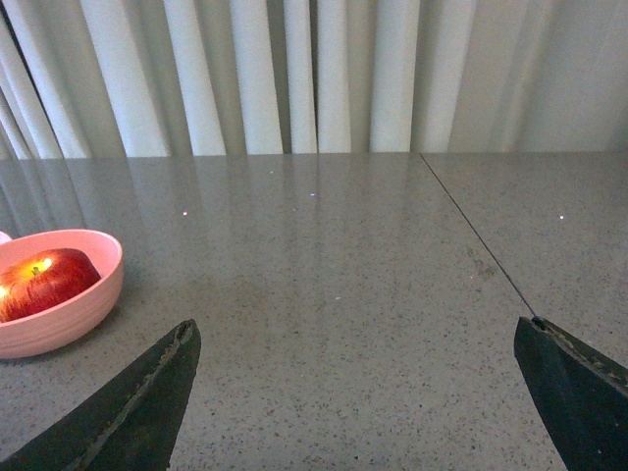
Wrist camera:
What's the length of the vector from the surface at (441, 78) to the surface at (279, 350)? A rough figure will do. roughly 57 centimetres
Which one is closer to the lens, the surface at (603, 168) or the surface at (496, 331), in this image? the surface at (496, 331)
does the camera sit more than 30 centimetres from the surface at (118, 60) yes
Along the viewing direction, how far away is the surface at (282, 220)? A rough figure will do. roughly 50 centimetres
If I'm looking through this camera, how far away is the surface at (441, 78)? A rough figure will do. roughly 67 centimetres
What's nearer the camera in this picture, the surface at (263, 57) or the surface at (279, 350)? the surface at (279, 350)
Estimate how far the surface at (118, 60) lies from the surface at (603, 168) in the physical scene. A rough figure will do. roughly 82 centimetres
Can you measure the surface at (263, 57) to the surface at (282, 220)? A rough figure will do. roughly 32 centimetres
